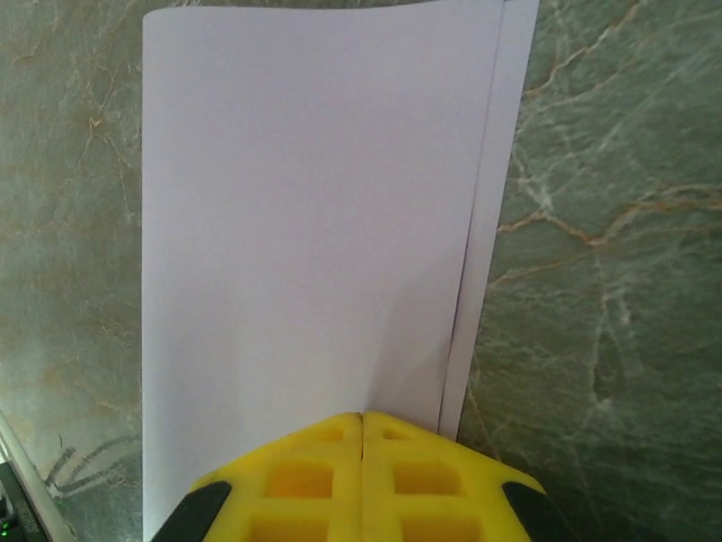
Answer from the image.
Which of these is closer to the viewer: the point at (266, 62) or the point at (411, 61)?

The point at (411, 61).

Measure how far the point at (572, 242) and the point at (477, 185) are from each other. I need it in centimetres. Round it.

Around 2 centimeters.

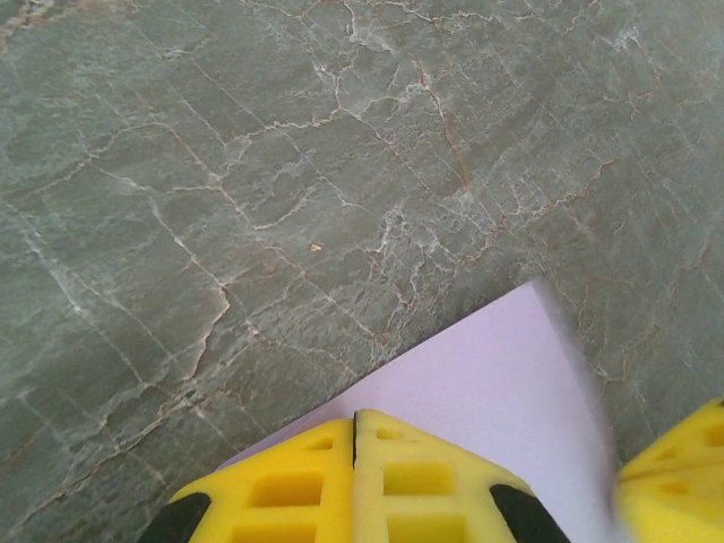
Which of these is closer to the viewer: the point at (559, 424) or the point at (218, 295)?

The point at (218, 295).

Measure how far the point at (320, 175) and the point at (134, 283) are from each other. I need it in centimetres. Round it.

Around 5 centimeters.

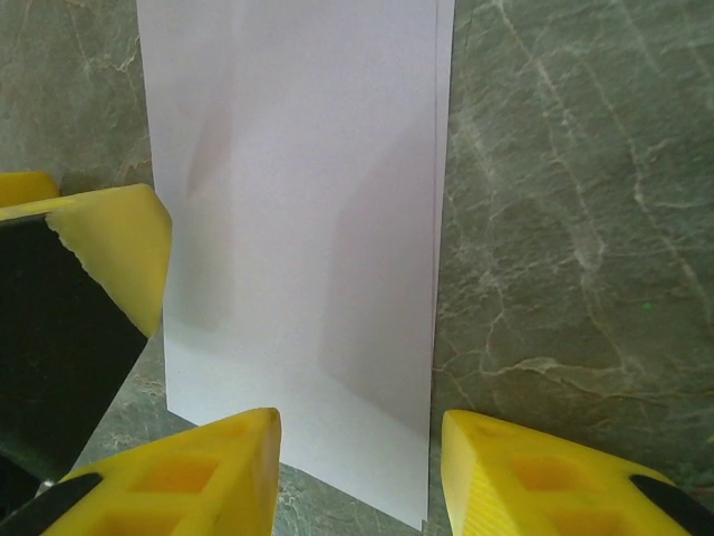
Which of these is closer to the viewer: the point at (327, 432) or the point at (542, 382)?

The point at (542, 382).

Measure how far the point at (620, 316) and the point at (327, 432) are from each other. I need it in centimetres. Round it.

Around 8 centimeters.

